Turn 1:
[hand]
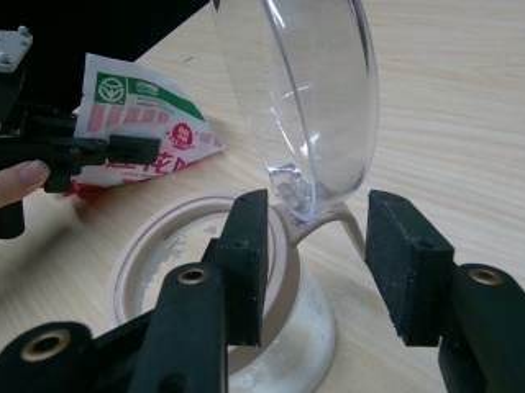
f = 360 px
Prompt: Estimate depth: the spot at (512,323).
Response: That's 5.3 cm.

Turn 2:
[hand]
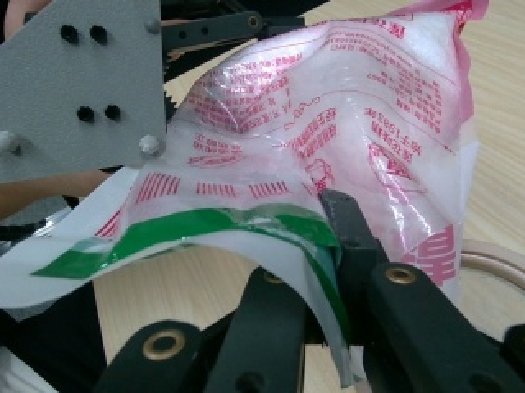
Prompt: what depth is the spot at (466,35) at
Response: That's 36.0 cm.

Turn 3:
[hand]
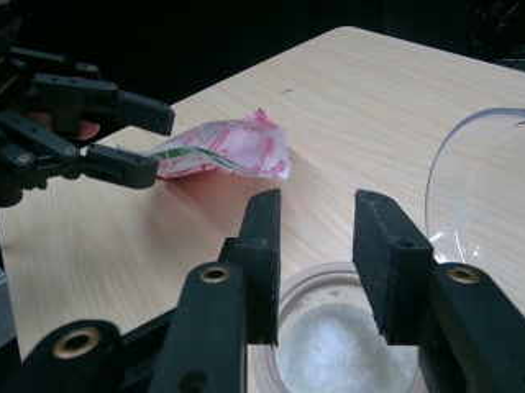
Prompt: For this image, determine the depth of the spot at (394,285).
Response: Maybe 7.5 cm.

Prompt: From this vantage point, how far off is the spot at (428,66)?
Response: It's about 47.5 cm away.

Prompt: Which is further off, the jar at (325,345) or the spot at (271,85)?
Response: My answer is the spot at (271,85).

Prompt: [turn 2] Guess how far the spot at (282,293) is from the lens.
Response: 6.8 cm or so.

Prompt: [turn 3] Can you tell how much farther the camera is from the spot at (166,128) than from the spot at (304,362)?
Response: About 9.8 cm.

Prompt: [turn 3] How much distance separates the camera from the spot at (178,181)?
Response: About 40.1 cm from the camera.

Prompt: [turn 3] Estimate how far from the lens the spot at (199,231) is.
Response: I'd say 34.0 cm.

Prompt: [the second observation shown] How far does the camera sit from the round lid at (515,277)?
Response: Approximately 11.9 cm.

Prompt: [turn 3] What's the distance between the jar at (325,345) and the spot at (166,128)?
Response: Estimated: 18.6 cm.

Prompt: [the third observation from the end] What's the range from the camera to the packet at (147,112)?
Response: Roughly 29.6 cm from the viewpoint.

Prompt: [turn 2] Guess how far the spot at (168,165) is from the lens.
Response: Maybe 11.6 cm.

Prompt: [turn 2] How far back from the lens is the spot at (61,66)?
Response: Roughly 9.6 cm.

